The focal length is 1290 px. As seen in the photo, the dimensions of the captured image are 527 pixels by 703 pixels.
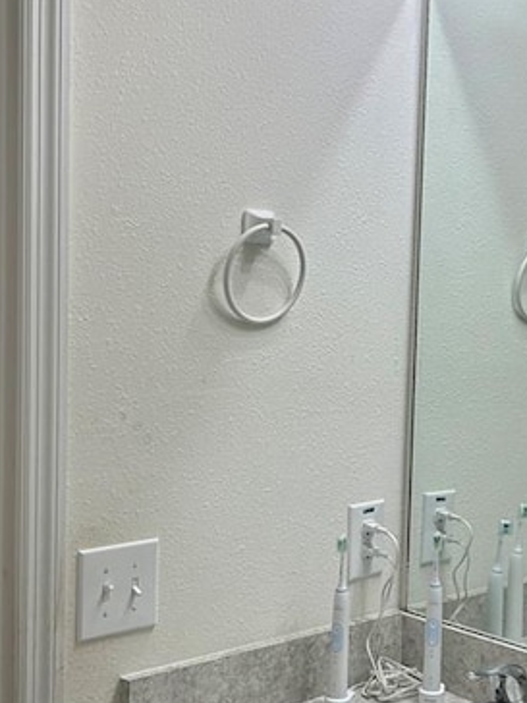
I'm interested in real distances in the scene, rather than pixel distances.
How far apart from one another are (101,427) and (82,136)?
0.38 metres

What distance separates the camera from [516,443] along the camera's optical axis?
1969 millimetres

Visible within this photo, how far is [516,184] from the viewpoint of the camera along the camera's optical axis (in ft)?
6.43

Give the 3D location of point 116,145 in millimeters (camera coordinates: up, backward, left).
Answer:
(266, -1698, 188)

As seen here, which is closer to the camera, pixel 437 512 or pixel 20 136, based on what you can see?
pixel 20 136

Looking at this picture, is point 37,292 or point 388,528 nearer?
point 37,292

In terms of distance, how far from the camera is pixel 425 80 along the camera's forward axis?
2.05 m

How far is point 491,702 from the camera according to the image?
172cm

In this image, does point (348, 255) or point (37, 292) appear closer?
point (37, 292)

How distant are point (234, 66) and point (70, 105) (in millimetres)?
279

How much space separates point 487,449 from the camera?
2.00 metres

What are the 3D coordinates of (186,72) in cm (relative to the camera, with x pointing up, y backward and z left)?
(38, -176, 10)

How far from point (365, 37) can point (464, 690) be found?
1015 mm

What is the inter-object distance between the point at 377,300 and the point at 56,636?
715mm

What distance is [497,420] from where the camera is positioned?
1.99m

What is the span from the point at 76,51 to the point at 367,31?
0.52 metres

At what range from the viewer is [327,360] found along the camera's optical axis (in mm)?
1960

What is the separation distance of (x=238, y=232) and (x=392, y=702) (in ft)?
2.43

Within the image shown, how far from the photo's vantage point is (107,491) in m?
1.72

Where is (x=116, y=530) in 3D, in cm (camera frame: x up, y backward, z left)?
(-24, -173, 19)

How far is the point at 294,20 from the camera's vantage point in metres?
1.88
